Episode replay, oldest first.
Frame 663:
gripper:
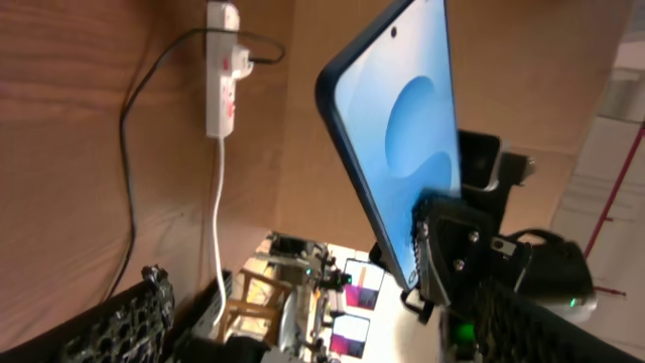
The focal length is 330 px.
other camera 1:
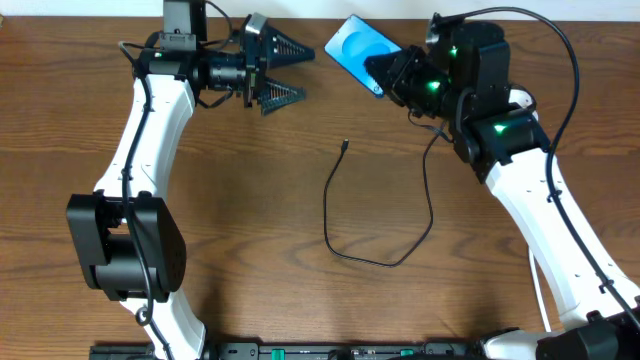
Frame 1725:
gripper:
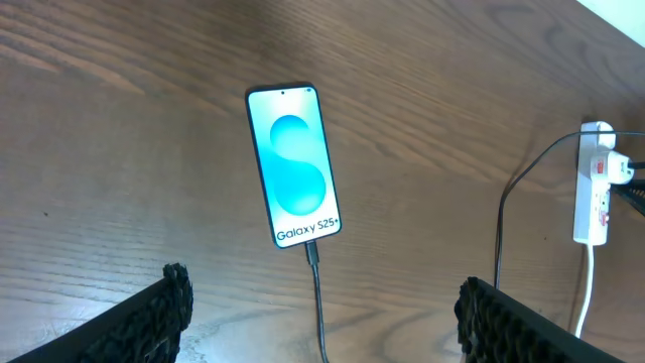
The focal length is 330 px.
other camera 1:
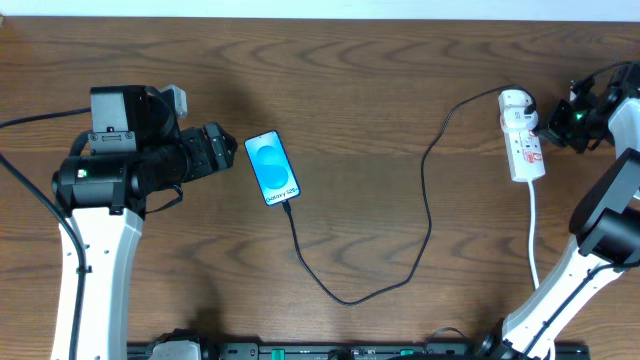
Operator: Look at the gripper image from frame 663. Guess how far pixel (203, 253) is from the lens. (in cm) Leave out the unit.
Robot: 62
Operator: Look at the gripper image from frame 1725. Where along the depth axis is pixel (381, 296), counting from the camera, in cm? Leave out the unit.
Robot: 38
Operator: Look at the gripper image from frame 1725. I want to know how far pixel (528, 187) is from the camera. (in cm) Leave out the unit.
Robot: 50
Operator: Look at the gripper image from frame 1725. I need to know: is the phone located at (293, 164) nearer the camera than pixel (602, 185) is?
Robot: yep
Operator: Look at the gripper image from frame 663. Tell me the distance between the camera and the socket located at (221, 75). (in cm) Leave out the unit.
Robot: 51
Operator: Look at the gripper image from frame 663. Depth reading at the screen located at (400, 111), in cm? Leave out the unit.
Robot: 13
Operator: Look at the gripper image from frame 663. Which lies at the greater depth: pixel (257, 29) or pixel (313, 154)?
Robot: pixel (313, 154)
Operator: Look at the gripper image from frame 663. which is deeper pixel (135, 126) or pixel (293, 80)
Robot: pixel (293, 80)
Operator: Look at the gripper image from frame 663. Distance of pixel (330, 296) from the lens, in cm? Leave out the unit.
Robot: 287
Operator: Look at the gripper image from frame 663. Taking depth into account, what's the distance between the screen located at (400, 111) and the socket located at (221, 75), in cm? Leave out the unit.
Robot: 45
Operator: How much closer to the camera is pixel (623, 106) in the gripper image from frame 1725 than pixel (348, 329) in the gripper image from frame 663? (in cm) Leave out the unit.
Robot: 252
